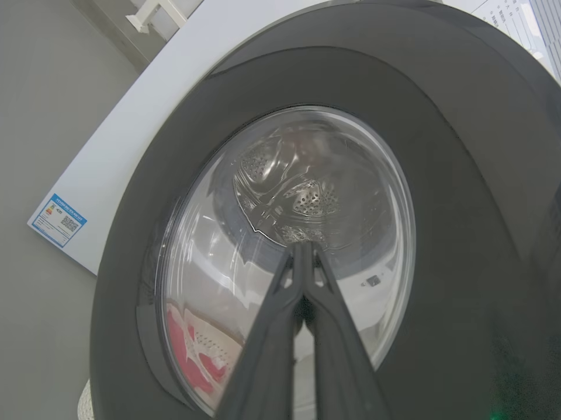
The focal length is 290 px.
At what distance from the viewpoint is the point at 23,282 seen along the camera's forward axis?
572mm

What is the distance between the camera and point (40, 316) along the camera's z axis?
1.837ft

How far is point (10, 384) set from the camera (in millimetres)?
469

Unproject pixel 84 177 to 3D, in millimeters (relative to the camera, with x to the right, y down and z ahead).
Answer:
(-318, -53, 481)

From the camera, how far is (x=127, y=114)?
0.434m

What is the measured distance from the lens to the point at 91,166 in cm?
47.3

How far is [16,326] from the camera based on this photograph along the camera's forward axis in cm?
52.1

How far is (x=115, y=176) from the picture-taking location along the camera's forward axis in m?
0.467

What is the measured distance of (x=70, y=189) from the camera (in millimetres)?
494

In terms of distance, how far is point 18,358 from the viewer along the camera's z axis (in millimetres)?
497

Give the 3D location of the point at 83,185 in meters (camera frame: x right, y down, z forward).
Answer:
(-0.323, -0.040, 0.486)

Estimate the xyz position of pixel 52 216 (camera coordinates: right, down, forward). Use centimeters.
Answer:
(-39.8, 1.2, 51.8)
